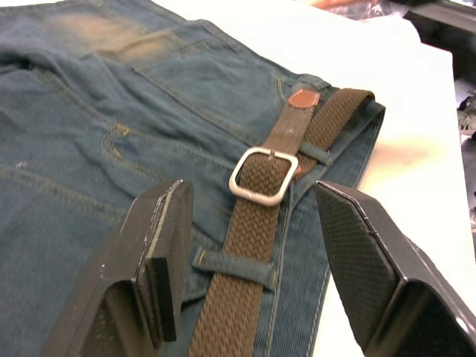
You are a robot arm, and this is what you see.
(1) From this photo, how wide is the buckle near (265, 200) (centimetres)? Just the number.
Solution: 4.2
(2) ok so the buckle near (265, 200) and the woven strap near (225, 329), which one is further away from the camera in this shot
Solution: buckle
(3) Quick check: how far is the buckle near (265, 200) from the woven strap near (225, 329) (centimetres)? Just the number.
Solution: 8.5
